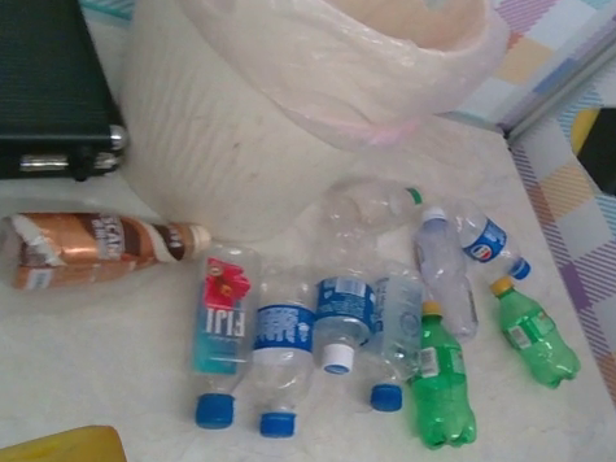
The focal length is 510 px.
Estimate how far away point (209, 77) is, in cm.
35.2
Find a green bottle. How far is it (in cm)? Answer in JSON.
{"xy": [527, 326], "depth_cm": 66.9}
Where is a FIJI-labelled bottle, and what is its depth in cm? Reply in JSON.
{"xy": [230, 283], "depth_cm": 45.4}
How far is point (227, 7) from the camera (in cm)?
30.2
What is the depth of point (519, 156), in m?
1.024
